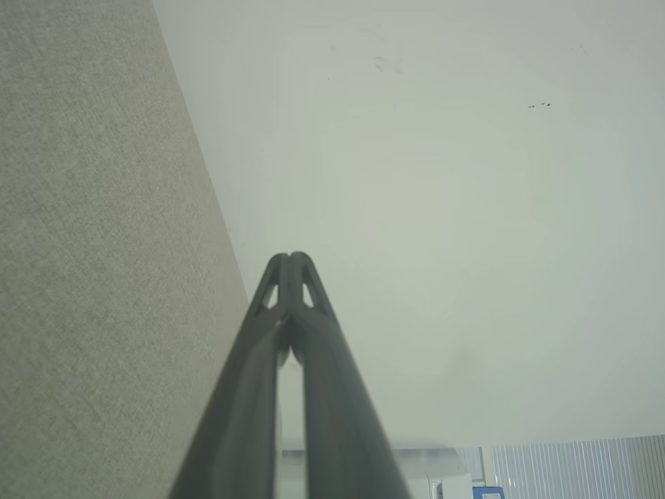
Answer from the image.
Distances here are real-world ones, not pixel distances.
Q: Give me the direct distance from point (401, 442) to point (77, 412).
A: 122.6 cm.
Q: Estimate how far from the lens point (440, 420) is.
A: 112.6 cm.
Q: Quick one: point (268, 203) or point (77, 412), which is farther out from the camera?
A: Point (268, 203).
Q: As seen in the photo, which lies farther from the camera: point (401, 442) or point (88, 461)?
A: Point (401, 442).
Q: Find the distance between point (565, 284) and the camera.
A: 81.1 cm.
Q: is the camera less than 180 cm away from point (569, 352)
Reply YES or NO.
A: YES.
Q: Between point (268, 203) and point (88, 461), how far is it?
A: 52.1 cm.
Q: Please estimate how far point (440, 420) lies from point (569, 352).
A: 42.9 cm.
